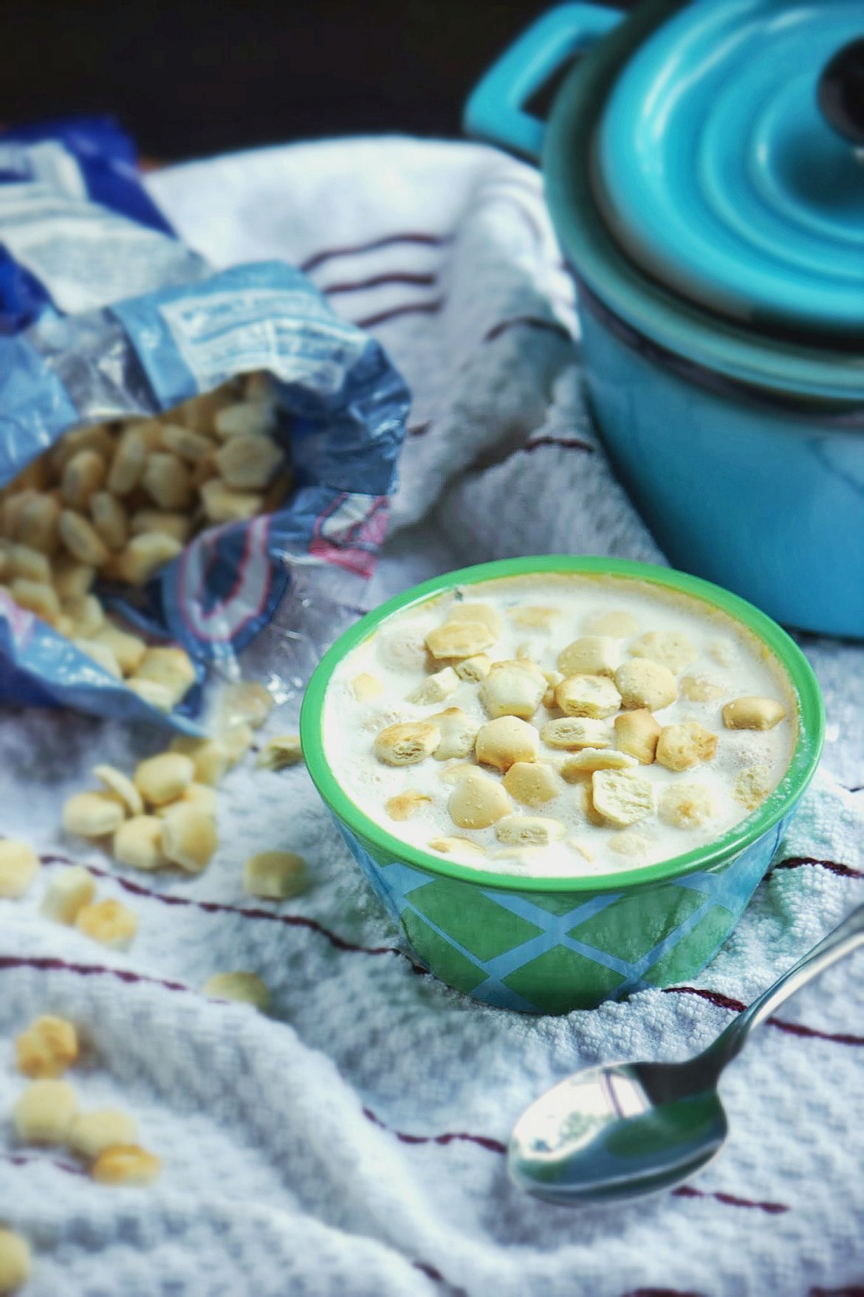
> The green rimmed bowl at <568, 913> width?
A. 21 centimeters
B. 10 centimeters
B
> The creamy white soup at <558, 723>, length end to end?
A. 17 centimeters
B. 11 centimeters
B
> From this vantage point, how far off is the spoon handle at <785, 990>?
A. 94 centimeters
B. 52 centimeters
B
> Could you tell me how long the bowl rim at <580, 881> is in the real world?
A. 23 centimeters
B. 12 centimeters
B
